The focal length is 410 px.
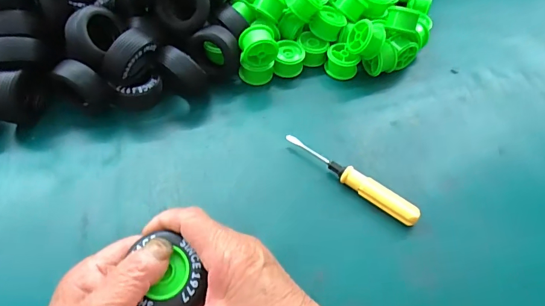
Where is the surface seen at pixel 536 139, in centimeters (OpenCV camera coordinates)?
(25.4, -1.3, 39.5)

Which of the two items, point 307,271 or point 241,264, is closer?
point 241,264

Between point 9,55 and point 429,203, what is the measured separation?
360 mm

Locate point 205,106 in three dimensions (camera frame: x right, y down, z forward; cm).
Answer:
(-6.3, -4.4, 38.6)

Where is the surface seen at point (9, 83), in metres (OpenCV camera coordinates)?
(-0.208, -0.055, 0.324)

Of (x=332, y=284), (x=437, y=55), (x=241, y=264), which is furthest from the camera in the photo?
(x=437, y=55)

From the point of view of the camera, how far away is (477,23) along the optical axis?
0.497 meters

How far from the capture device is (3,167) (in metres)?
0.333

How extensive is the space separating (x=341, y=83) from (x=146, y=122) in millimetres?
193

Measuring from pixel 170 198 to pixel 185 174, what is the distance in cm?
2.4

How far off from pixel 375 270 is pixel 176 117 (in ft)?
0.711

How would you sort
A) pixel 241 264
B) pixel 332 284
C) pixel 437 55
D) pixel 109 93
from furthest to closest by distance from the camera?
pixel 437 55, pixel 109 93, pixel 332 284, pixel 241 264

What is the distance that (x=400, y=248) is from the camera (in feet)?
1.043

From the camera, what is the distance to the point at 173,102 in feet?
1.271

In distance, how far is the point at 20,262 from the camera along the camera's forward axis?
0.293 meters

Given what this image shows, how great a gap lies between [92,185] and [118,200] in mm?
26

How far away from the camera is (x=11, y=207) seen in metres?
0.311

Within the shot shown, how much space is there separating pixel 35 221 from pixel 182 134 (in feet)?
0.434

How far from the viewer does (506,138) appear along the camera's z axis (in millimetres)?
389

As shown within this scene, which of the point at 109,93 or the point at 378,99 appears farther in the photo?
the point at 378,99

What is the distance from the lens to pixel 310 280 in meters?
0.306

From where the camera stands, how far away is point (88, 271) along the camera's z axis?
0.230 meters
